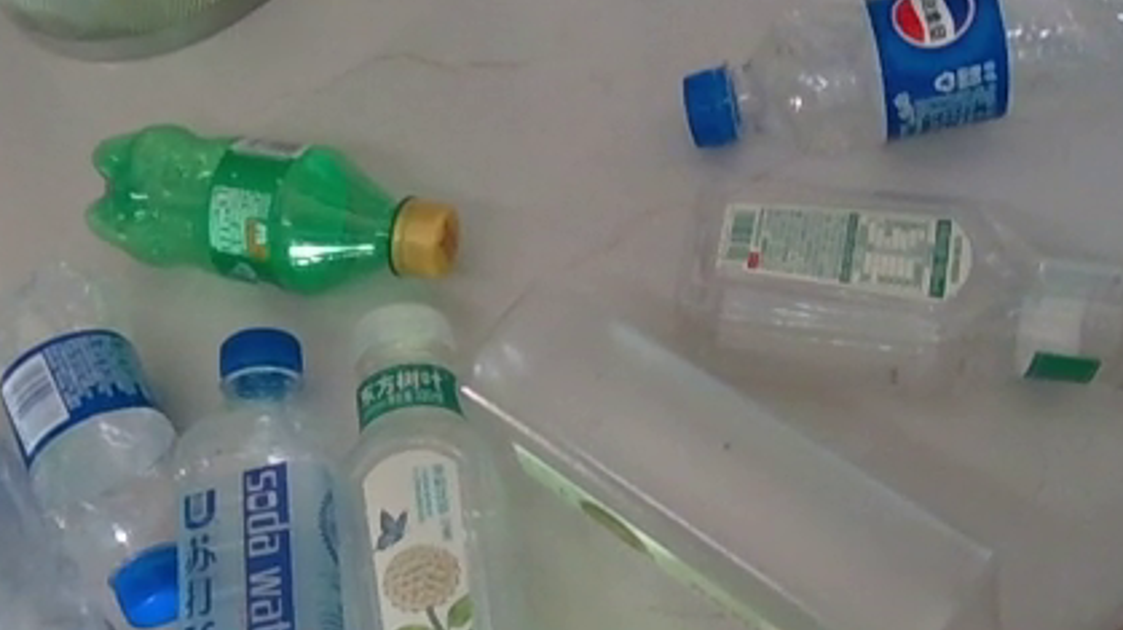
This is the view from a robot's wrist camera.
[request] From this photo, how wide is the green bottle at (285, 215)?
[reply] 2.1 in
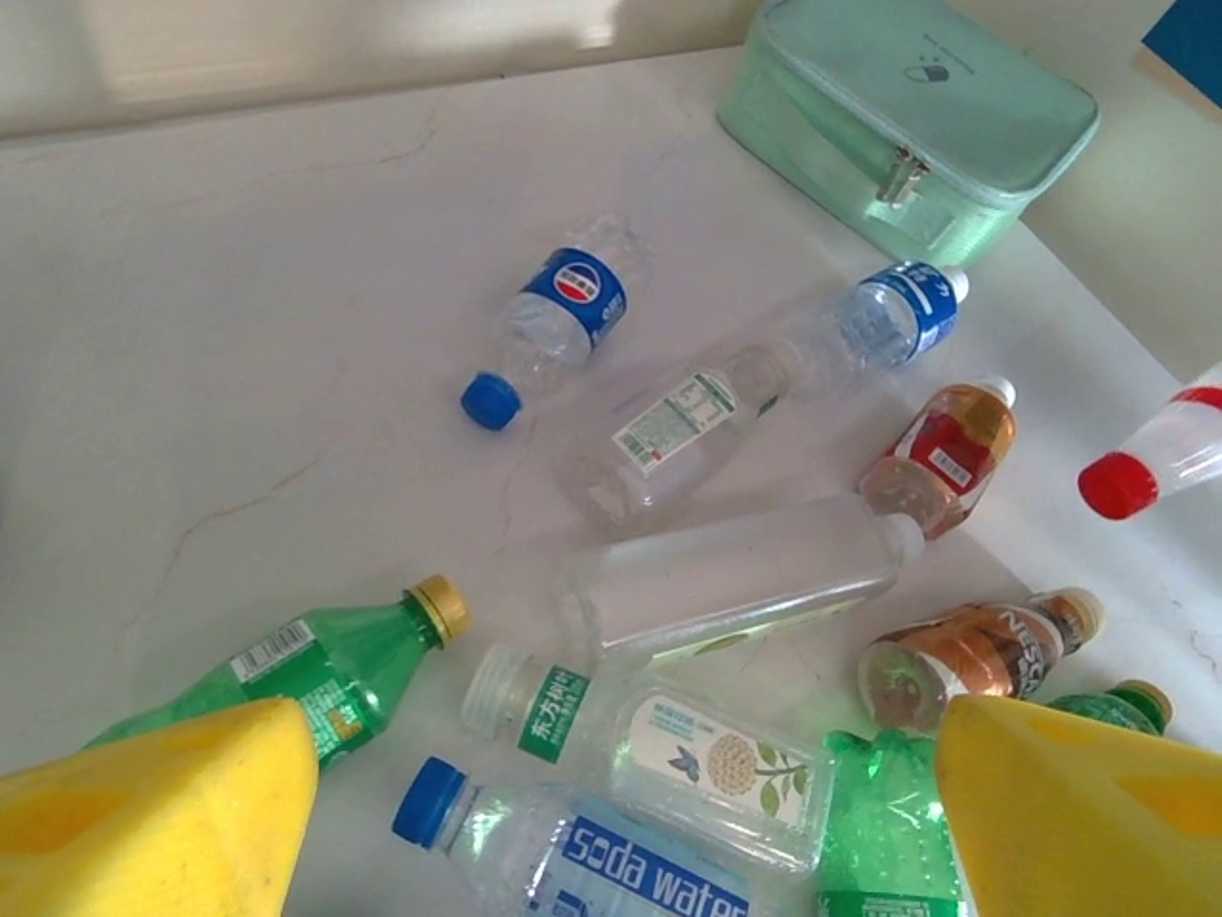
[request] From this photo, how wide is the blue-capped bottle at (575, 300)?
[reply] 2.1 in
